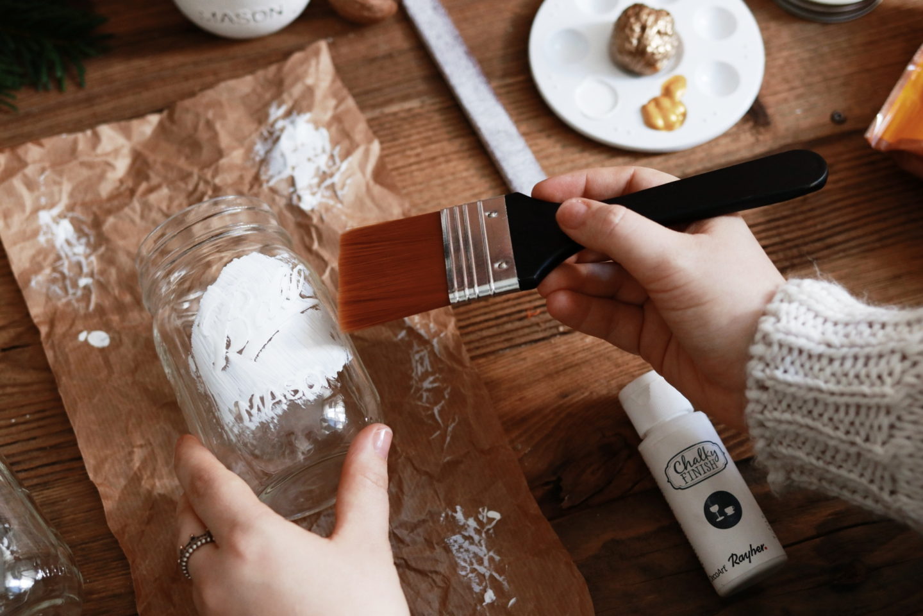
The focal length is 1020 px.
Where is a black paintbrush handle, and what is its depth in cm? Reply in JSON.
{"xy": [666, 205], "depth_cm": 40.7}
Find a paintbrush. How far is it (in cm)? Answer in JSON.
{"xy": [527, 239], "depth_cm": 42.4}
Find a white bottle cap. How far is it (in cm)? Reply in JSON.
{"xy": [652, 402], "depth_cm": 43.9}
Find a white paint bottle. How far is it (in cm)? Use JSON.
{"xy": [702, 486], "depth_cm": 43.2}
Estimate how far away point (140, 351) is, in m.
0.48
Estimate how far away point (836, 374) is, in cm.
38.5
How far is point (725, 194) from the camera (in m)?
0.40
